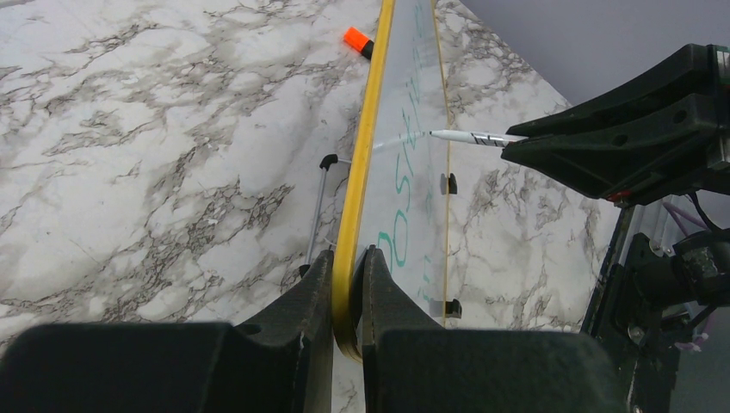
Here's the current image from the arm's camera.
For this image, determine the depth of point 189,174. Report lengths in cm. 36.7 centimeters
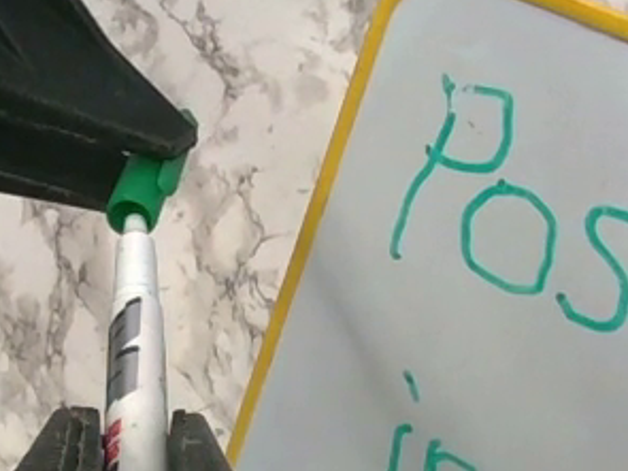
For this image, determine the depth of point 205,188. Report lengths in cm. 57.0 centimeters
